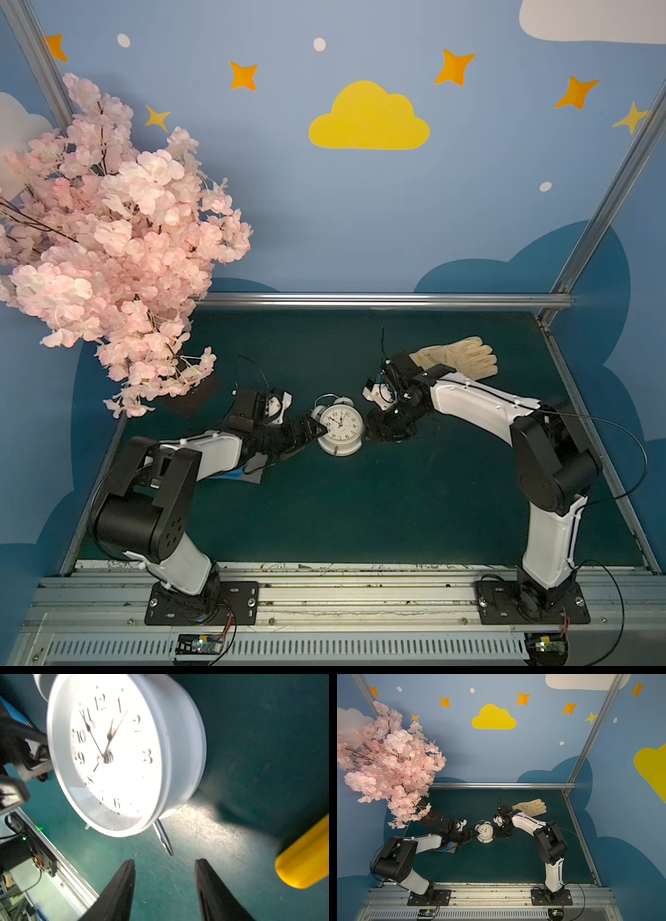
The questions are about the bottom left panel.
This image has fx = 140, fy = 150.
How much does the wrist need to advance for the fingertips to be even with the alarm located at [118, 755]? About 2.7 cm.
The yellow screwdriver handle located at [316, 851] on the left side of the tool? No.
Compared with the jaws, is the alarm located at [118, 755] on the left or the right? Left.
